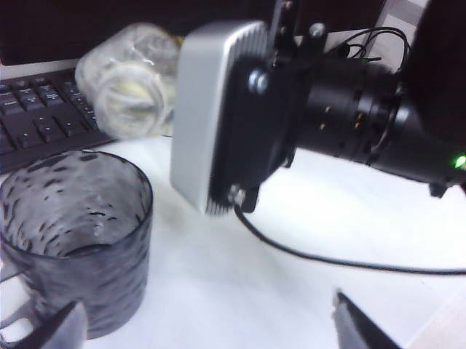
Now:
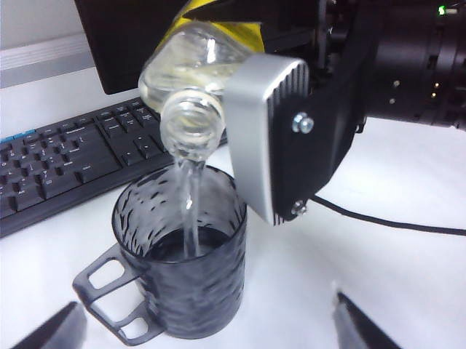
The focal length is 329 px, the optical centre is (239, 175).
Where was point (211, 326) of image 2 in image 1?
[106, 326]
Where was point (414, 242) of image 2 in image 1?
[312, 241]
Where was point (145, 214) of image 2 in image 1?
[36, 203]
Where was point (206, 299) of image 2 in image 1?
[101, 297]
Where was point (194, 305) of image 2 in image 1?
[86, 304]
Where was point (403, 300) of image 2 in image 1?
[297, 295]
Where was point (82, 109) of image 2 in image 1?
out of view
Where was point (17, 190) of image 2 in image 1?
out of view
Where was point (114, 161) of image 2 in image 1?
[6, 142]
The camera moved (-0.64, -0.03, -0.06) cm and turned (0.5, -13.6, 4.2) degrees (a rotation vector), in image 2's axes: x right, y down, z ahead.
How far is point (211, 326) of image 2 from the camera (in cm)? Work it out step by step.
Match in image 1: (106, 326)
Lens distortion: small
With the camera's turn undone = (106, 326) rotated by (-0.5, 13.6, -4.2) degrees = (201, 326)
Parallax in x = 201 - 211 = -10 px
Pixels from centre = 201 - 239 = -38 px
Depth = (focal length · move right - pixels from centre · move ahead) / parallax = (329 · (-0.64) - (-38) · (-0.06)) / (-10) = (-210.56 - 2.28) / (-10) = -212.84 / (-10) = 21.3 cm
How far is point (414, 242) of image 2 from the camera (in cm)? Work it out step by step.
Match in image 1: (312, 241)
Lens distortion: small
With the camera's turn undone = (312, 241) rotated by (-0.5, 13.6, -4.2) degrees = (406, 241)
Parallax in x = 406 - 414 = -8 px, too small to triangulate
Depth by eye ≈ 28.3 cm
